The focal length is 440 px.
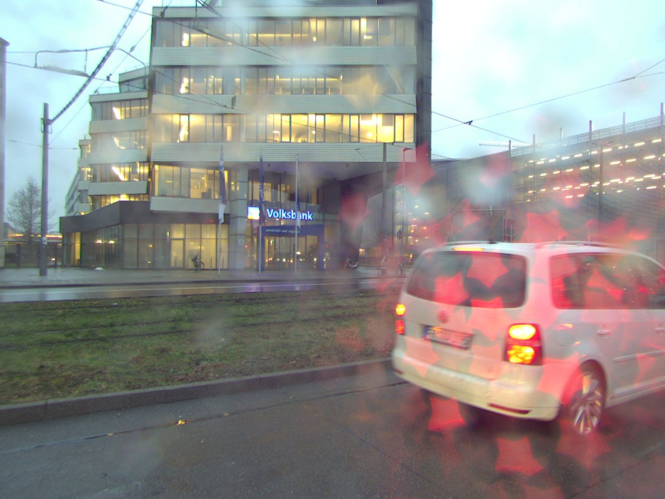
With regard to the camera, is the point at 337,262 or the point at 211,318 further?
the point at 337,262

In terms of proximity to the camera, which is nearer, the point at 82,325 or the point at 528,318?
the point at 528,318

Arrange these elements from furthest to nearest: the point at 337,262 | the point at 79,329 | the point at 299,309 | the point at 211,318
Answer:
the point at 337,262
the point at 299,309
the point at 211,318
the point at 79,329

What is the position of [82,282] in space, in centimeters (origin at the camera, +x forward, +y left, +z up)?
(1719, 991, -125)

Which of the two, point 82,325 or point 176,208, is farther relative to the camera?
point 176,208

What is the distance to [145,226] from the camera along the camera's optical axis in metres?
37.7

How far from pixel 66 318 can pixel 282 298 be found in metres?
5.86

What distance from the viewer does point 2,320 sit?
27.7 ft

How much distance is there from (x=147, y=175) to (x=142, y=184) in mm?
9866

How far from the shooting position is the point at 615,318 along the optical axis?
13.2ft

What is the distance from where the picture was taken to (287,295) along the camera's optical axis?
14.5 meters

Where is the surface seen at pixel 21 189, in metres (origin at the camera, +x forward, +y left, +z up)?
(69.73, 50.05, 9.28)

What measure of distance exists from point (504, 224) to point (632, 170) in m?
48.0

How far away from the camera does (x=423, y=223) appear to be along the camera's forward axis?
32619 millimetres

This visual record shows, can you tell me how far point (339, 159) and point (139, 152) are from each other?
95.7ft

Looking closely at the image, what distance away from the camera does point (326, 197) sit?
45.6 m

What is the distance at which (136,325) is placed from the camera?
804 cm

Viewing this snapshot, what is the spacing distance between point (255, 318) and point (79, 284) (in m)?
11.2

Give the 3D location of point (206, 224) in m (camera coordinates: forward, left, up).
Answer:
(37.76, 10.88, 2.02)

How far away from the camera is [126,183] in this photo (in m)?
52.3

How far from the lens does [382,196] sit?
31.4 metres

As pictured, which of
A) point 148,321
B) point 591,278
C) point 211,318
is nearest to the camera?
point 591,278

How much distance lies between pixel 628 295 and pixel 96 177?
198 ft
